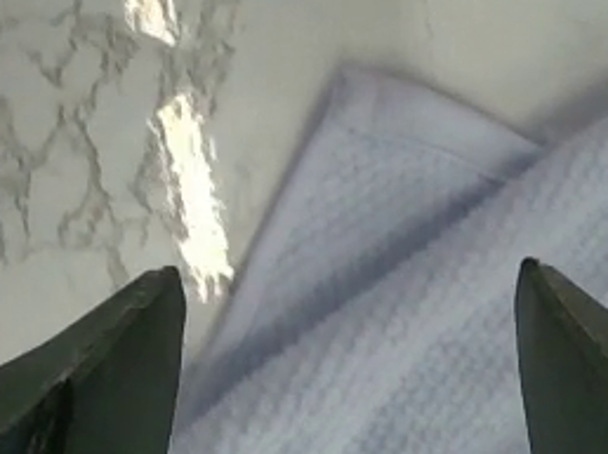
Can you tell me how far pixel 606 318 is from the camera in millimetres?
121

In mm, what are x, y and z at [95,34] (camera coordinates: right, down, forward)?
(-44, -41, 194)

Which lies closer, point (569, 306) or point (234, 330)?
point (569, 306)

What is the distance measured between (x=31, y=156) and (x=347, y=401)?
4.00 inches

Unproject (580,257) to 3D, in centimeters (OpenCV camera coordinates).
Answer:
(7.7, 0.8, 25.4)

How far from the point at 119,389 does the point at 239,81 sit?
0.113 metres

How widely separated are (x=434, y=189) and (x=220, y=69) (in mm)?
69

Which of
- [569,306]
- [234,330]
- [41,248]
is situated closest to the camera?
[569,306]

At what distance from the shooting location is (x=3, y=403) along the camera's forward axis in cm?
9.4

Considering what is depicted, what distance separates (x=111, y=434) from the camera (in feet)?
0.361

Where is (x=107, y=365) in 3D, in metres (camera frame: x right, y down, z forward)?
(-0.022, 0.016, 0.107)

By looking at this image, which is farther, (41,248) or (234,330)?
(234,330)

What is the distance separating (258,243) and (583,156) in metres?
0.092

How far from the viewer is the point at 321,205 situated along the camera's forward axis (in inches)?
9.12

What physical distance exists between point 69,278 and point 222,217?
1.48 inches

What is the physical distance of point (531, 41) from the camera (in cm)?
24.2

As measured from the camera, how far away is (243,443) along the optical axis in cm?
23.5

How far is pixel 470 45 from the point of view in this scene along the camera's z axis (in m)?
0.235

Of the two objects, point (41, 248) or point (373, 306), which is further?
point (373, 306)

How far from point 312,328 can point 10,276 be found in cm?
7.7

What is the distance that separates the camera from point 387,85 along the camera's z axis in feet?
0.745

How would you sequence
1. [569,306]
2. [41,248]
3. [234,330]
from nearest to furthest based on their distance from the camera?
[569,306] < [41,248] < [234,330]

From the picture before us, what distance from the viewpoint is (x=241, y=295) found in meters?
0.231
